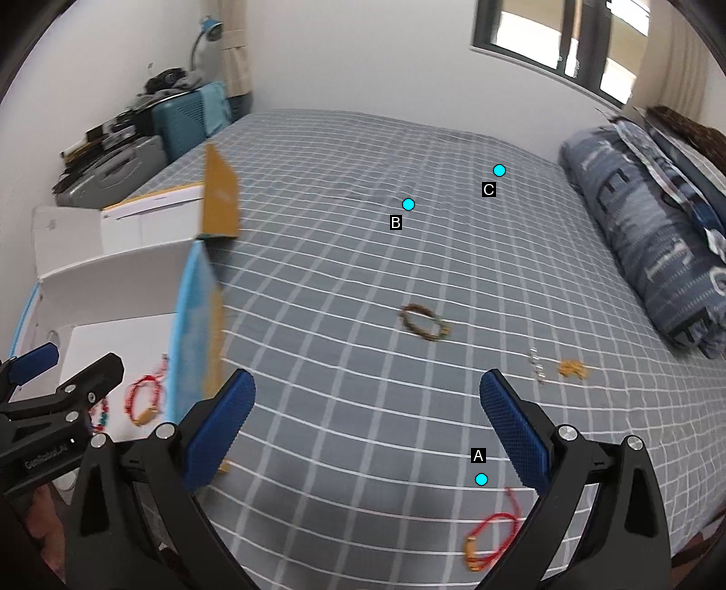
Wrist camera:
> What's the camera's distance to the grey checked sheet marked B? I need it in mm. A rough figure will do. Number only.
607
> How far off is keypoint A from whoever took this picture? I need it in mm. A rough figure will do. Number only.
226
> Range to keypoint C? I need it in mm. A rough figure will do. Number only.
783
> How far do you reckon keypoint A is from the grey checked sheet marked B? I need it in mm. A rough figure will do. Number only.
550
